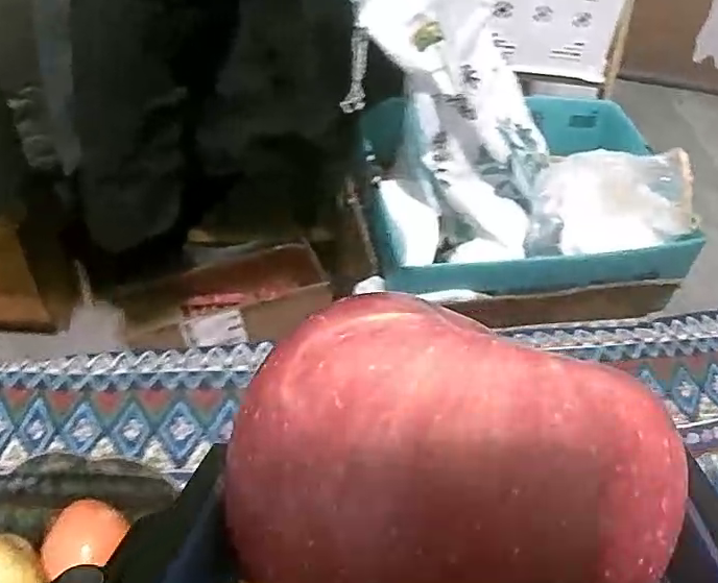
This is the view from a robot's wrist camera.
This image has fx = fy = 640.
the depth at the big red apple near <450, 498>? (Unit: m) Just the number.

0.071

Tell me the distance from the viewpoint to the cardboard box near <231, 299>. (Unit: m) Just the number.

0.839

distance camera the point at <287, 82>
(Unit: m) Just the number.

0.622

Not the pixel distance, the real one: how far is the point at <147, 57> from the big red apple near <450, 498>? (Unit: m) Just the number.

0.517

